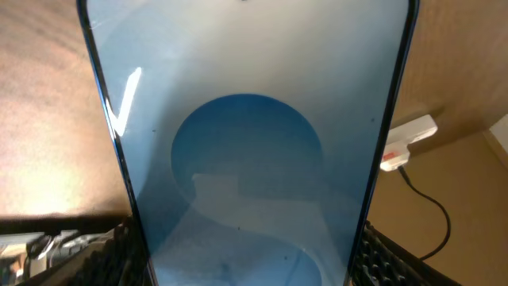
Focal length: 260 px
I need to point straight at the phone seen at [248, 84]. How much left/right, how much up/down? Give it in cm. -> left: 0.1 / up: 5.7
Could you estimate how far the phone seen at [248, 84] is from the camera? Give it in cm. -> 6.5
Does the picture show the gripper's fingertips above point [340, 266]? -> yes
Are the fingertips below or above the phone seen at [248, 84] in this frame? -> below
